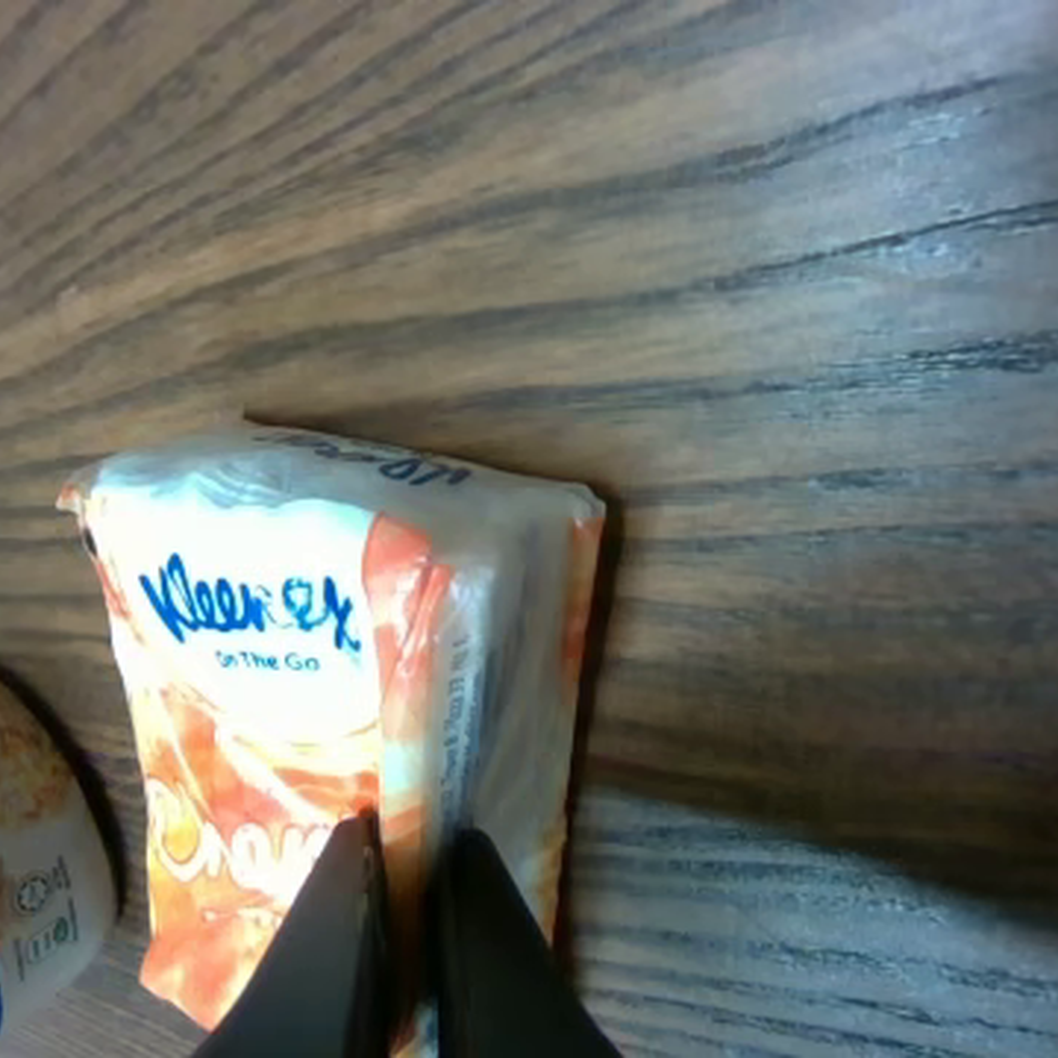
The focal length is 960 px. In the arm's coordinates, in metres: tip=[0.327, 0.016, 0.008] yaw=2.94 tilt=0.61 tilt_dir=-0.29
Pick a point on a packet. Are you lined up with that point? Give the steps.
Packet: at (351, 577)
Going straight down, the gripper lands at: (512, 784)
Error right in the image ≈ -0.007 m
Error up in the image ≈ 0.031 m
Image right, in the arm's axes = (cos(yaw), sin(yaw)) = (cos(2.94), sin(2.94)) = (-0.980, 0.200)
Image up, in the arm's axes = (-sin(yaw), cos(yaw)) = (-0.200, -0.980)
Move = error right × image right + error up × image up = -0.007 × (-0.980, 0.200) + 0.031 × (-0.200, -0.980) = (0.001, -0.032) m
Target = tip + move = (0.327, 0.016) + (0.001, -0.032) = (0.328, -0.016) m
Length of the move = √(0.001² + (-0.032)²) = 0.032 m
Lined up (within 0.02 m)? 0.032 ≥ 0.02, so no
